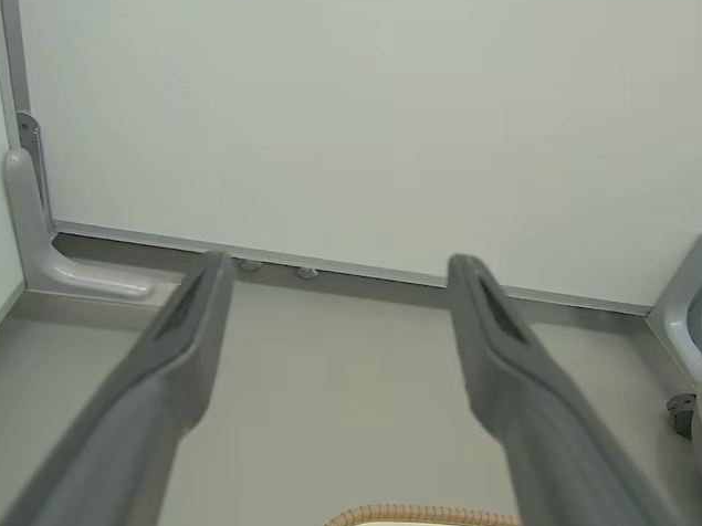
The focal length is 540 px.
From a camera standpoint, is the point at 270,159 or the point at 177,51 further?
the point at 270,159

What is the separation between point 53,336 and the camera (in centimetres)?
68.9

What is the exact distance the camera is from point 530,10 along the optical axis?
0.61 metres

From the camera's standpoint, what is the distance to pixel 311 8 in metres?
0.59

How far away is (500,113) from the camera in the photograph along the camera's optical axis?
68.1 cm

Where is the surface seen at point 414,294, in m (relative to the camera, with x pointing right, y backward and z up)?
(0.105, -0.908, -0.051)

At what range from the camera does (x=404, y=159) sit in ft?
2.34

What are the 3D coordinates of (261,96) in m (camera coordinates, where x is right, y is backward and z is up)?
(-0.109, -0.653, 0.206)

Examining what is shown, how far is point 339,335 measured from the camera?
2.616 feet

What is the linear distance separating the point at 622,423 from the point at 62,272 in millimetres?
771

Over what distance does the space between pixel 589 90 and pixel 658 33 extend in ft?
0.31

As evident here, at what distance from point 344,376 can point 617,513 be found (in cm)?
68.8

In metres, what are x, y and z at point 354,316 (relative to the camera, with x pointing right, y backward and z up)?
(0.006, -0.835, -0.082)

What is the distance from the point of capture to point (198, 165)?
70.3 cm

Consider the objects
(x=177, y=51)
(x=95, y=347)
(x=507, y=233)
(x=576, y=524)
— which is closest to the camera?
(x=576, y=524)

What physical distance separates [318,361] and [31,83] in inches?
20.19

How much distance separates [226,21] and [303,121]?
0.486 ft

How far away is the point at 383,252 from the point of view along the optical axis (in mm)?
801

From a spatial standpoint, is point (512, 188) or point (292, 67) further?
point (512, 188)

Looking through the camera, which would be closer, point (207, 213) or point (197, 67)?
point (197, 67)

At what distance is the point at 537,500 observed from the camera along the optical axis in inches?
2.75

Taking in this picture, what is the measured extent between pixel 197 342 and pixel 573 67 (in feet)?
2.26

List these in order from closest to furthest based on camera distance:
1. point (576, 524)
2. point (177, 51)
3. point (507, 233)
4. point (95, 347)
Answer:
point (576, 524), point (177, 51), point (95, 347), point (507, 233)
